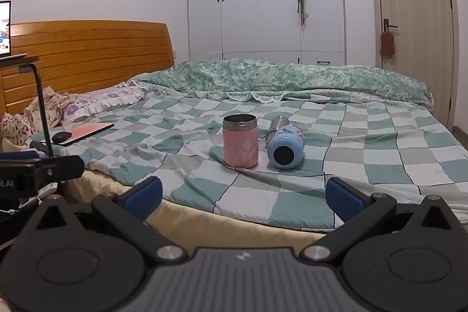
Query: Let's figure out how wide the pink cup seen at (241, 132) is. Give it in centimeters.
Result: about 8 cm
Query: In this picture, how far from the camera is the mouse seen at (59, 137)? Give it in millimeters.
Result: about 699 mm
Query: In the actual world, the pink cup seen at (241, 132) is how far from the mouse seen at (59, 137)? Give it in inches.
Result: about 26 in
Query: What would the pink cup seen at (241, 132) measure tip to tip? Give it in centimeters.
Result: about 13 cm
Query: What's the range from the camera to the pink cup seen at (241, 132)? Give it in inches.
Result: about 21 in
